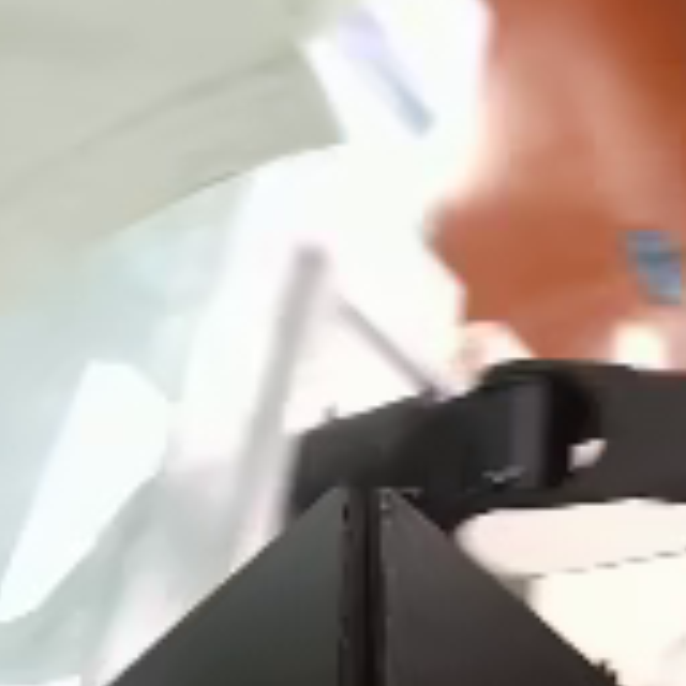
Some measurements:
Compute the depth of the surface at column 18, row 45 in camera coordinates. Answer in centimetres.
63.1
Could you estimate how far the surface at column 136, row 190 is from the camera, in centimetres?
66.3
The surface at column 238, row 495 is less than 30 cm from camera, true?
no
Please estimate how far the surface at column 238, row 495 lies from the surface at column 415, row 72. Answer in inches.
16.9
